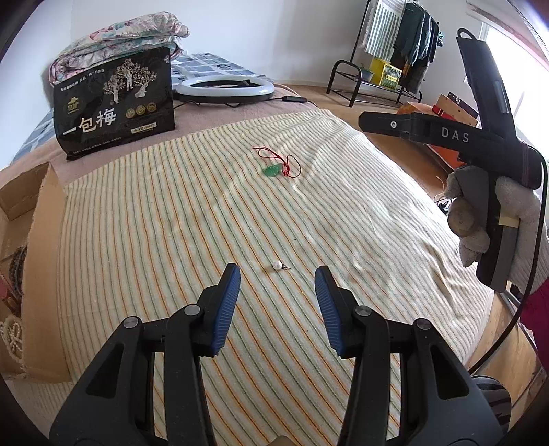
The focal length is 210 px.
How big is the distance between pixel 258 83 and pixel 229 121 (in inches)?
9.44

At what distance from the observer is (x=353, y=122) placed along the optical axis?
132.1cm

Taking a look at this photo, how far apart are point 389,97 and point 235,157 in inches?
114.69

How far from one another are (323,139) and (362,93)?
7.044ft

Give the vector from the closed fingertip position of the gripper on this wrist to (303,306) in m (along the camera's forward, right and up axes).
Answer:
(0.038, 0.024, -0.042)

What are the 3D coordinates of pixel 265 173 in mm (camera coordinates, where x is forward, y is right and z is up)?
(270, -13, 56)

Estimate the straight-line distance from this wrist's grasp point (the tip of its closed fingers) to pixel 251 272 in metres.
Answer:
0.058

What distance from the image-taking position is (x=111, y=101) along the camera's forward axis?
9.09 inches

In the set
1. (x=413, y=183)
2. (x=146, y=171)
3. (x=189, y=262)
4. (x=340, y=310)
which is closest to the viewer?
(x=340, y=310)

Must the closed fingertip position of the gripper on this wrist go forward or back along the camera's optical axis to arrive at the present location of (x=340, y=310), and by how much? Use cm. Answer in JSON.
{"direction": "back", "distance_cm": 5.4}

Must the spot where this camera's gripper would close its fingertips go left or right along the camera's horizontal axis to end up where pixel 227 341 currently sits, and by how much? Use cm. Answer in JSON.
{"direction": "left", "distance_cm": 3.7}

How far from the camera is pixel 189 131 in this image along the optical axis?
321 mm

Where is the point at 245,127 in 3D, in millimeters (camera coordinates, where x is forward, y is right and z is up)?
(342, -52, 154)

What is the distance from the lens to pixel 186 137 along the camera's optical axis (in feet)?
0.978

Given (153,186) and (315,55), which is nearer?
(153,186)

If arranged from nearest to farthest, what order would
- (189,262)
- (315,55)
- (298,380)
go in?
(298,380) → (189,262) → (315,55)

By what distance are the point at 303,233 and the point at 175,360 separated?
0.602 feet

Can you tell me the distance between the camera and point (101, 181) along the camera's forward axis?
0.215 m

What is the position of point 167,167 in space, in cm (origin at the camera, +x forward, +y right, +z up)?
(24.8, -14.1, 6.4)

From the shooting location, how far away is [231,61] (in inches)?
51.12

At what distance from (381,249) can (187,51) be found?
5.440 feet

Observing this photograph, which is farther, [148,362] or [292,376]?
[292,376]

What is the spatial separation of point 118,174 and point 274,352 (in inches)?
11.16

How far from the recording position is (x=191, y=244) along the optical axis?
18.8cm

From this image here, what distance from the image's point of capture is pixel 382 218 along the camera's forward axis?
0.839ft

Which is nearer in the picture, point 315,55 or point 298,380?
point 298,380

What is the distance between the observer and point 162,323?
7.0 centimetres
